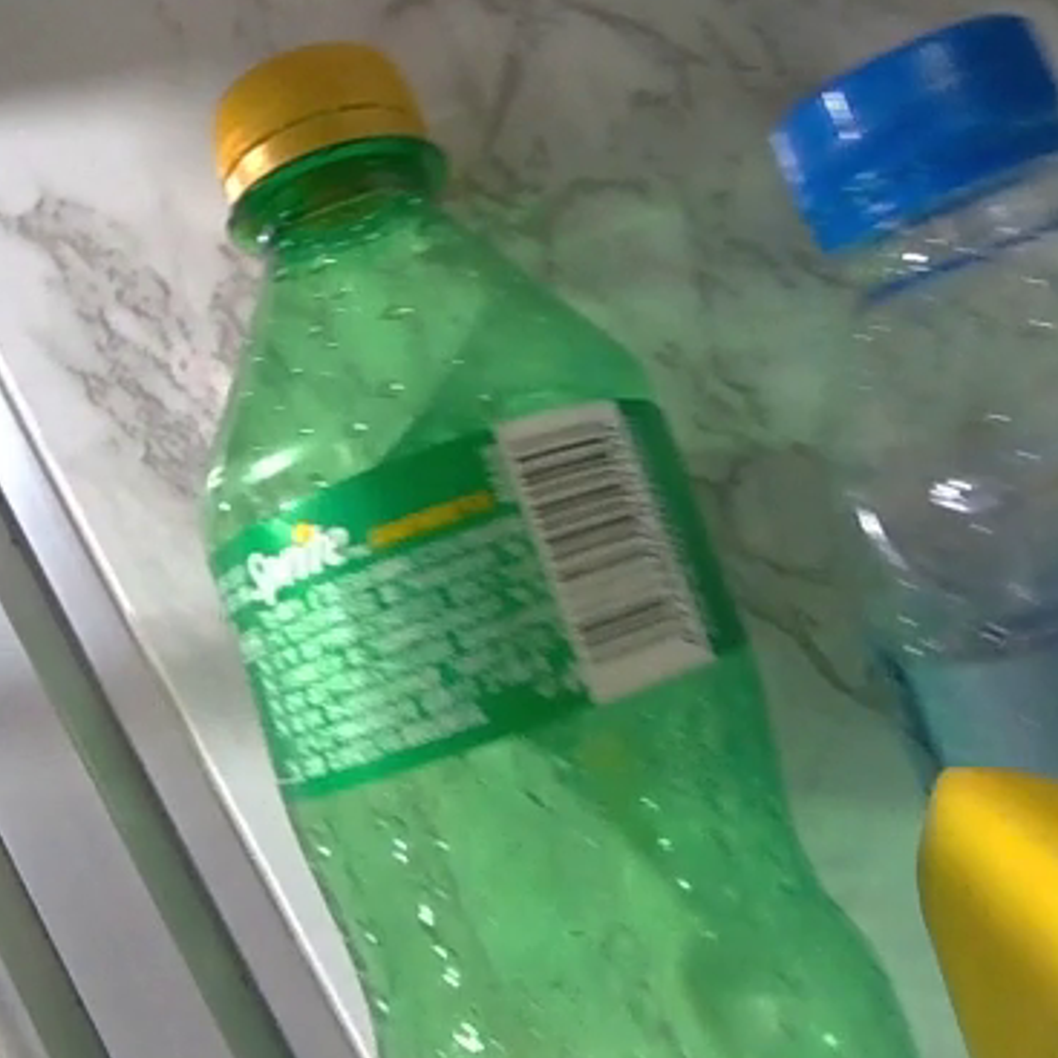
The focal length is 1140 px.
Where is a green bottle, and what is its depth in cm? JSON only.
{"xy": [497, 655], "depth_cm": 11.8}
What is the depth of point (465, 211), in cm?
17.9
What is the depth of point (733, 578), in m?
0.169
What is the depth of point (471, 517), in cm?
12.1
